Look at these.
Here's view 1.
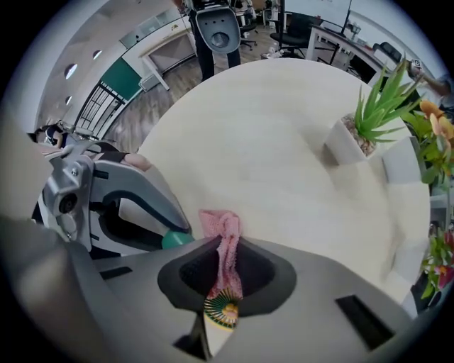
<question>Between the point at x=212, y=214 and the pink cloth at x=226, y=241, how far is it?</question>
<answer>1.4 inches</answer>
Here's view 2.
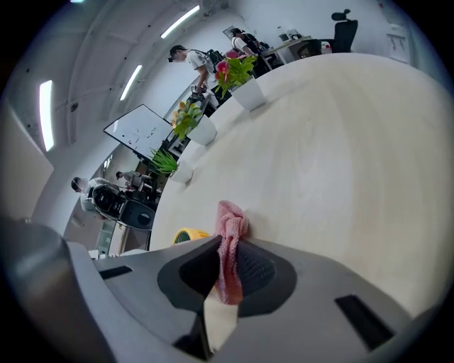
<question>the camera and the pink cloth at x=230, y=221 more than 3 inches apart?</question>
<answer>yes</answer>
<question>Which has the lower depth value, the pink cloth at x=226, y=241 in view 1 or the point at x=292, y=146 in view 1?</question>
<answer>the pink cloth at x=226, y=241 in view 1</answer>
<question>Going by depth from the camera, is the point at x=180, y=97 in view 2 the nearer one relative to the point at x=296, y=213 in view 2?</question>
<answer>no</answer>
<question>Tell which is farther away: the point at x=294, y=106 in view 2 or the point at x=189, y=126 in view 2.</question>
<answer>the point at x=189, y=126 in view 2</answer>
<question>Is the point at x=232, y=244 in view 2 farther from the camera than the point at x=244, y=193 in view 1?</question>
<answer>no</answer>
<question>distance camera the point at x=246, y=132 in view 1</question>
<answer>5.6 inches</answer>
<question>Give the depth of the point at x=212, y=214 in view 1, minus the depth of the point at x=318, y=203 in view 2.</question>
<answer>1.5 inches</answer>
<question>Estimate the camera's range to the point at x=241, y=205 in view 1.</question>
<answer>5.0 inches</answer>
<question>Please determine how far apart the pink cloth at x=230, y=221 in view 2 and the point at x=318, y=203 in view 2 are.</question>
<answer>3.5 inches</answer>
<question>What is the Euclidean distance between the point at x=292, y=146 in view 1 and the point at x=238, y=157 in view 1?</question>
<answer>2.9 inches</answer>
